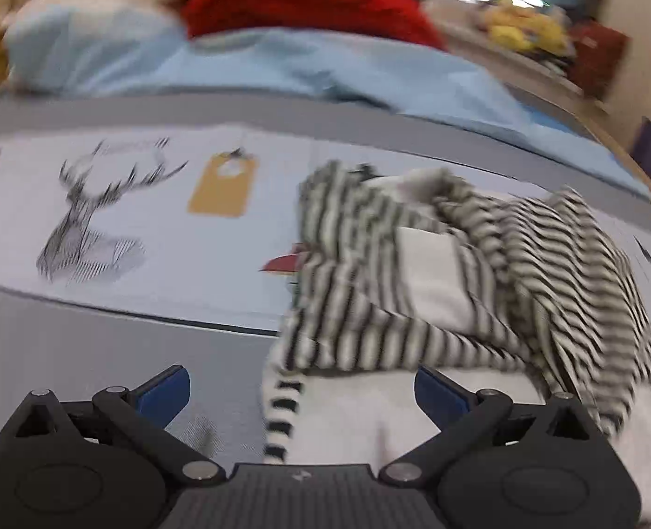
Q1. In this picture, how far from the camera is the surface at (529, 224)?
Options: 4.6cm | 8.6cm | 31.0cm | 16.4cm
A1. 31.0cm

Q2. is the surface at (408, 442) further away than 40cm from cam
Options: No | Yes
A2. No

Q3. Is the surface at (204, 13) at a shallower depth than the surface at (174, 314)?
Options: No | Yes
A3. No

